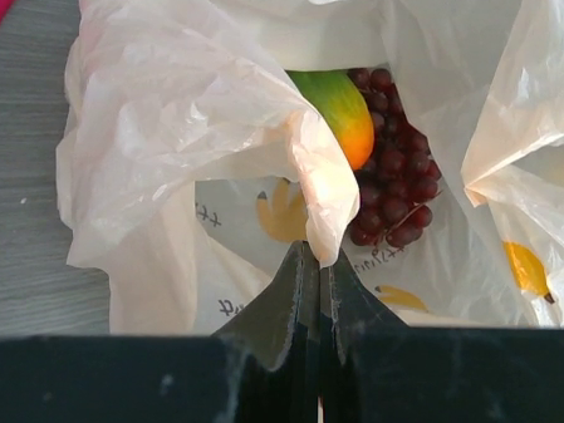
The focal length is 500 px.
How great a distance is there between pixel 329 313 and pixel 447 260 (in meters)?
0.33

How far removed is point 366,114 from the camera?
15.46 inches

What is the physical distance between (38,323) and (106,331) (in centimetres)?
4.0

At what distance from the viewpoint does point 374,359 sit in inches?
1.32

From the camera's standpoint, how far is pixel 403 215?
40.4cm

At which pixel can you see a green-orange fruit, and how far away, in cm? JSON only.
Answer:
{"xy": [337, 114], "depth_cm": 37.8}

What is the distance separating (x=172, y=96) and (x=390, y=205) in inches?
10.85

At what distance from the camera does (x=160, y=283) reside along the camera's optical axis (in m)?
0.19

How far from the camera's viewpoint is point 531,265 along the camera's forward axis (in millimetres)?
239

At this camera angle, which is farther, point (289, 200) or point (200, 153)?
point (289, 200)

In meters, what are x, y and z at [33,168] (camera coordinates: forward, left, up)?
(0.312, 0.150, 0.026)

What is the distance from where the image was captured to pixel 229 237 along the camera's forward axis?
1.226 feet

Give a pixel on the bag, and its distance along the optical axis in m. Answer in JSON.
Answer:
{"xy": [178, 77], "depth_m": 0.162}

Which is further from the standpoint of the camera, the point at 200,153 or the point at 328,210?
the point at 200,153

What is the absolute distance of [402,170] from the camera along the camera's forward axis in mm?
414

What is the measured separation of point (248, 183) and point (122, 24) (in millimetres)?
217

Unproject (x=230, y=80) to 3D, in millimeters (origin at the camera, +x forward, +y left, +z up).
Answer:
(156, 16, 41)

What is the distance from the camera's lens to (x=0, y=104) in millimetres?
305

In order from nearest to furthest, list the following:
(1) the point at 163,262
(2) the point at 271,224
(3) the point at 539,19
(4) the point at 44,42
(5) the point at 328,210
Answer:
(5) the point at 328,210, (1) the point at 163,262, (3) the point at 539,19, (4) the point at 44,42, (2) the point at 271,224
